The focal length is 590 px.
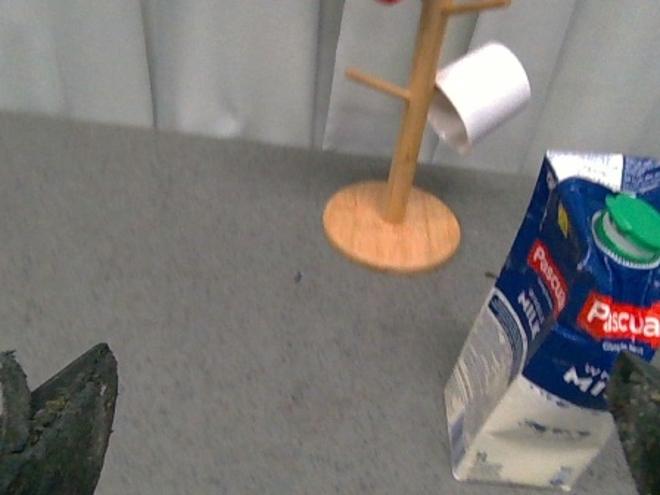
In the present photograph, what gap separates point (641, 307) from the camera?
26.4 centimetres

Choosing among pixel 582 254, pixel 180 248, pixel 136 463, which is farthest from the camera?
pixel 180 248

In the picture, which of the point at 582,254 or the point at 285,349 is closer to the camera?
the point at 582,254

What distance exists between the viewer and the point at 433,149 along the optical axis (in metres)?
0.677

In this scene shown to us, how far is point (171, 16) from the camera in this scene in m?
0.609

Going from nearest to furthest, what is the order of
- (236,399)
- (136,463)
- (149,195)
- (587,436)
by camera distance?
1. (587,436)
2. (136,463)
3. (236,399)
4. (149,195)

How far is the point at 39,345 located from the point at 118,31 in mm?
356

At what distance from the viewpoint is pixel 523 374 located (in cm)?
30.2

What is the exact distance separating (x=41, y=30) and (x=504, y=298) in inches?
21.73

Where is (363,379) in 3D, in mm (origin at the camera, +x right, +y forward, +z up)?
(24, 428, -96)

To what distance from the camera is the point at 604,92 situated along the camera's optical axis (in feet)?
2.036

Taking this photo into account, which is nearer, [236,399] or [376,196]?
[236,399]

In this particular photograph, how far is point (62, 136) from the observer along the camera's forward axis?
2.100ft

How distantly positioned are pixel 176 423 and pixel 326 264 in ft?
0.656

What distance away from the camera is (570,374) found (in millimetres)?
281

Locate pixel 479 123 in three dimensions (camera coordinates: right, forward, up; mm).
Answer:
(120, 482, 100)

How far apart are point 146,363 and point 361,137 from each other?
0.366 meters

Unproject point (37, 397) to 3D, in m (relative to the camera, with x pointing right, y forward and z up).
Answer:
(-0.041, 0.079, -0.021)

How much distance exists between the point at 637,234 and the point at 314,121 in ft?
1.498

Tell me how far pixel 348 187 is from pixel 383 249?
97mm

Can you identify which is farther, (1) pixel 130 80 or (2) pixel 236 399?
(1) pixel 130 80

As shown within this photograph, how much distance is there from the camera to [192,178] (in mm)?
602

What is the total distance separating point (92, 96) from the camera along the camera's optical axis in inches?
25.92
